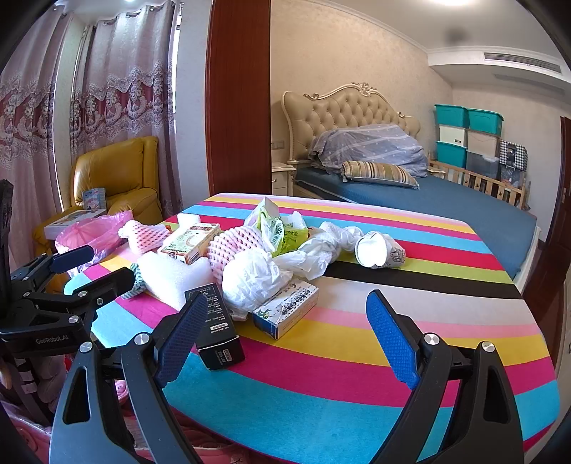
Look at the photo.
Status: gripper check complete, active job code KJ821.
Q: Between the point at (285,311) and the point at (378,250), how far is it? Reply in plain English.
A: Straight-line distance, the point at (378,250) to the point at (285,311): 0.155 meters.
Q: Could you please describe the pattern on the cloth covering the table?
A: It has broad stripes in many bright colours, including pink, yellow, blue and black.
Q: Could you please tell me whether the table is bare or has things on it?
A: It has things on it
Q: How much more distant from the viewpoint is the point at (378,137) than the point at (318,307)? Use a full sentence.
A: The distance from the camera to the point at (378,137) minus the distance to the point at (318,307) comes out to 1.516 meters.
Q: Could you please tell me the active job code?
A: KJ821
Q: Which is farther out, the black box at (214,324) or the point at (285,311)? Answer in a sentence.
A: Of the black box at (214,324) and the point at (285,311), the more distant from the viewpoint is the point at (285,311).
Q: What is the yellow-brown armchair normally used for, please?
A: Sitting on
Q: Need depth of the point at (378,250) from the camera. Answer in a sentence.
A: From the viewpoint of this photo, the point at (378,250) is 0.282 meters away.
